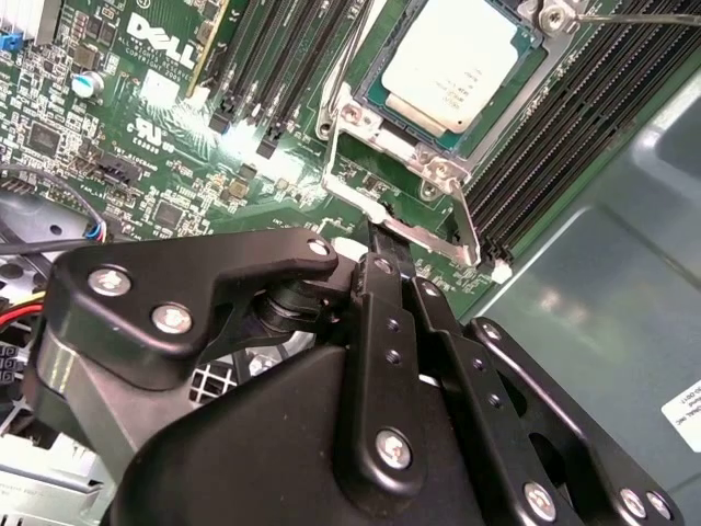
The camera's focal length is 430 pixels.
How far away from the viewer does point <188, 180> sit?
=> Approx. 19.8 cm
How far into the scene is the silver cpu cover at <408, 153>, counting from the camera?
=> Approx. 18.7 cm
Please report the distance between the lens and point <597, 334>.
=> Approx. 16.8 cm
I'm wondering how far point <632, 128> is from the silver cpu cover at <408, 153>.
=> Approx. 10.1 cm
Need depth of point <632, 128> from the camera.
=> Approx. 19.0 cm
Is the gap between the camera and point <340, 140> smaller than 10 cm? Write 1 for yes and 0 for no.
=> 0
